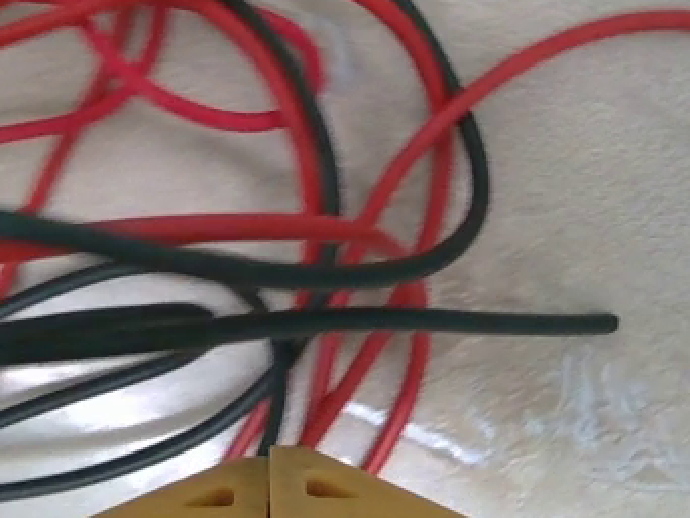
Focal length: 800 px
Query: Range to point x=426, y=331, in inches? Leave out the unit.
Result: 5.4
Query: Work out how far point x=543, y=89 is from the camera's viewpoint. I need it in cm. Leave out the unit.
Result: 12.9
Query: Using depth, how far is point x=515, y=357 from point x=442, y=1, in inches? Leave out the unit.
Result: 2.4
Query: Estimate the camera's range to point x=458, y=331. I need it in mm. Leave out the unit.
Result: 133
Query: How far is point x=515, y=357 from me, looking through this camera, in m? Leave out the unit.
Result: 0.137
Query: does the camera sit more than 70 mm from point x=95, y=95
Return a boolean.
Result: true
